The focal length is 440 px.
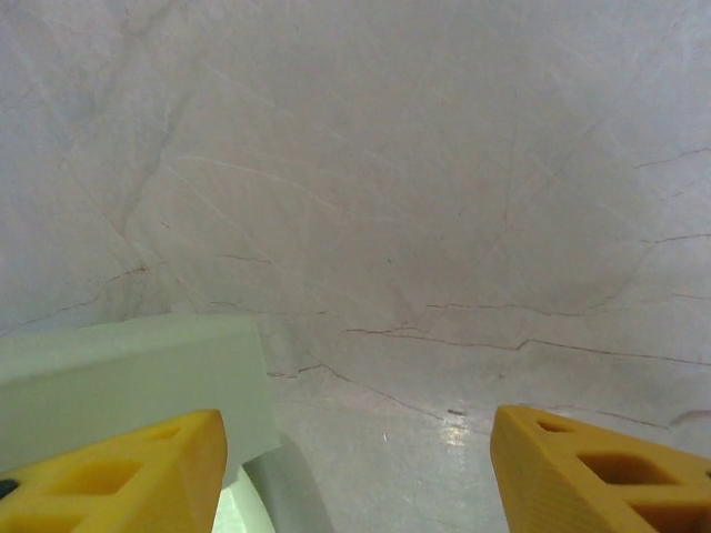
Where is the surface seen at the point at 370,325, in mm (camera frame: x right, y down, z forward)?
(6, 17, 126)

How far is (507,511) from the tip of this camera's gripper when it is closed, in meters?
0.033

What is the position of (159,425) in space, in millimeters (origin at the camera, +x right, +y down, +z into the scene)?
(-36, 30, 82)

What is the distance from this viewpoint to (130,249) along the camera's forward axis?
0.169 meters

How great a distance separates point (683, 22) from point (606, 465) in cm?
8.1

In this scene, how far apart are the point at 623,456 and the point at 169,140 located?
0.149 metres

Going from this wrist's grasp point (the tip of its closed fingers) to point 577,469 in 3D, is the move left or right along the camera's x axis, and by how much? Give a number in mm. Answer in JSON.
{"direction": "right", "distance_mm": 32}

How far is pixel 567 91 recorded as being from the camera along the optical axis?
91mm

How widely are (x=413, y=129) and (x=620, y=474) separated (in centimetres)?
8.3

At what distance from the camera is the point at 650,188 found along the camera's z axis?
3.46 inches

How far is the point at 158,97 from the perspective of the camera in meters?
0.144

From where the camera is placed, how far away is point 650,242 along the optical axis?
0.090m

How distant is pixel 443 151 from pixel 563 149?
2.6cm

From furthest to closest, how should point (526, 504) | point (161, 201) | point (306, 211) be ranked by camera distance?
point (161, 201) → point (306, 211) → point (526, 504)

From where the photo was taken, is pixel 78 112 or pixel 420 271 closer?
pixel 420 271

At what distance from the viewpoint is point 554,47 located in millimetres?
90

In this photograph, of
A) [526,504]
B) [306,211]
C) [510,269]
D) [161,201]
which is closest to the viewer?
[526,504]

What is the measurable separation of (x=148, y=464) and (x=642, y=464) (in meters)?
0.077

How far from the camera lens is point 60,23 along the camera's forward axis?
159 millimetres

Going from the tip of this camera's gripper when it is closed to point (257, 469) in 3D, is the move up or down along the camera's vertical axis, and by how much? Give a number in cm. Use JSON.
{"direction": "down", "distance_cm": 4.0}

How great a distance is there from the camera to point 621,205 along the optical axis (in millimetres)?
91

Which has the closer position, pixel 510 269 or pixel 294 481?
pixel 510 269

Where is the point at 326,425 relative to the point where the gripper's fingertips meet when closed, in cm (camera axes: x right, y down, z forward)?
(-0.9, 1.6, 4.9)

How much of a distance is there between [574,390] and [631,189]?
0.048 m

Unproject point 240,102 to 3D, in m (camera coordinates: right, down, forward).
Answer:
(-0.033, -0.049, 0.130)

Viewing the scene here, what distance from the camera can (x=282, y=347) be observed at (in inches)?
5.63
